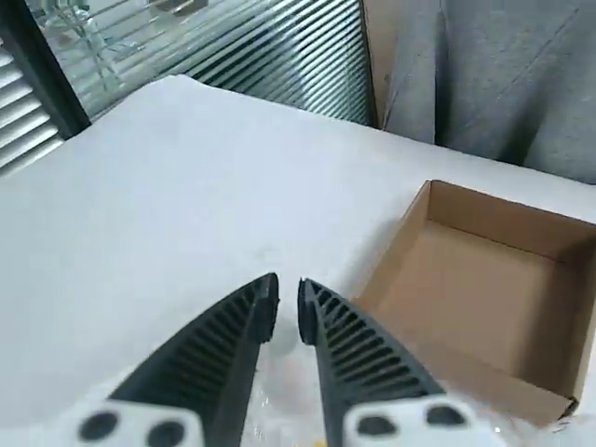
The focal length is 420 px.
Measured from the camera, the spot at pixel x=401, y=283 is 38 cm away.
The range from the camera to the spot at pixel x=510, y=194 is 44 cm.
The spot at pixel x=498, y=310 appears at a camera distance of 35 cm.
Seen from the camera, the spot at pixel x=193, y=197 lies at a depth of 51 cm.
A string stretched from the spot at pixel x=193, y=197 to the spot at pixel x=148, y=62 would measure 39 cm.
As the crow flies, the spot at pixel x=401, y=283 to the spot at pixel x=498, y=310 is 8 cm.
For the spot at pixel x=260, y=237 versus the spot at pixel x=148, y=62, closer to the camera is the spot at pixel x=260, y=237.
